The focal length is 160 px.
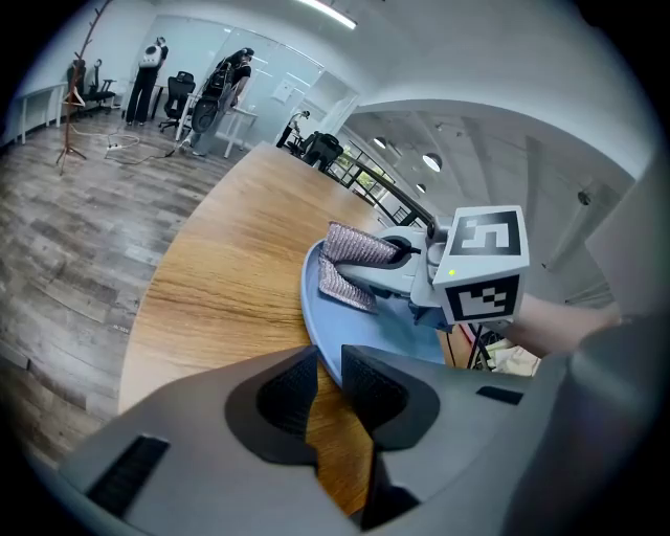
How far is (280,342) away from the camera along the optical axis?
12.1 cm

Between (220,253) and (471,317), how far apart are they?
0.236m

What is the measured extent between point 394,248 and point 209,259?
198 millimetres

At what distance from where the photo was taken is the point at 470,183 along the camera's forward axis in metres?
3.738

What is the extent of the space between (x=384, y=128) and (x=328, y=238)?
6.720 meters

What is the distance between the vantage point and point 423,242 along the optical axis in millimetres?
162

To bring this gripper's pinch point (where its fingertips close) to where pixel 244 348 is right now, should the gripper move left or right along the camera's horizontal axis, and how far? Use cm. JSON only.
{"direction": "left", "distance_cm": 7.3}

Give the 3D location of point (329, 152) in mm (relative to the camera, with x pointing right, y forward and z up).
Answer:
(-54, 2164, 1837)

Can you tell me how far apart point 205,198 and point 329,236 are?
0.174m

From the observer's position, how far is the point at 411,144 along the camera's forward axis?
4.265 m

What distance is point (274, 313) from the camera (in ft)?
0.445

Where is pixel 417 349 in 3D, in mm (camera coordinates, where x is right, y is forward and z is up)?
(117, 189, -112)

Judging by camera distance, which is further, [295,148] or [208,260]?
[295,148]

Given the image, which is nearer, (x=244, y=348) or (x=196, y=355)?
(x=196, y=355)

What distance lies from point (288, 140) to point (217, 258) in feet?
19.530

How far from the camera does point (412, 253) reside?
15.9cm

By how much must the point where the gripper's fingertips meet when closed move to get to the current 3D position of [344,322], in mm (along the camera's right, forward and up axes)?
(6, 58, -7)

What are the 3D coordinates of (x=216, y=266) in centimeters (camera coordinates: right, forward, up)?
(-10.7, 12.6, 0.2)

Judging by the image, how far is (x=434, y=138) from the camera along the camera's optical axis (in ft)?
11.133

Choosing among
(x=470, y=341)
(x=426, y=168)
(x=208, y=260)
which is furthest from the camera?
(x=426, y=168)

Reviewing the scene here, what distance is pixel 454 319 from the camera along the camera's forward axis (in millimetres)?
113

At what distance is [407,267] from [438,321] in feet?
0.220

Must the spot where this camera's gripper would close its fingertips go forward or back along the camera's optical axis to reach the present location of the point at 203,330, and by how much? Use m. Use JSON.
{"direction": "back", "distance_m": 0.020}

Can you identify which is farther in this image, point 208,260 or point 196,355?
point 208,260

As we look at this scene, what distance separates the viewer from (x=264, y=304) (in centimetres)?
13.5

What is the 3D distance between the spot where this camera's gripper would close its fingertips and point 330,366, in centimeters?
2.7

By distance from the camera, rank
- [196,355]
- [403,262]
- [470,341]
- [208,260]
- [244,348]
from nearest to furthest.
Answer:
[196,355] < [244,348] < [208,260] < [403,262] < [470,341]
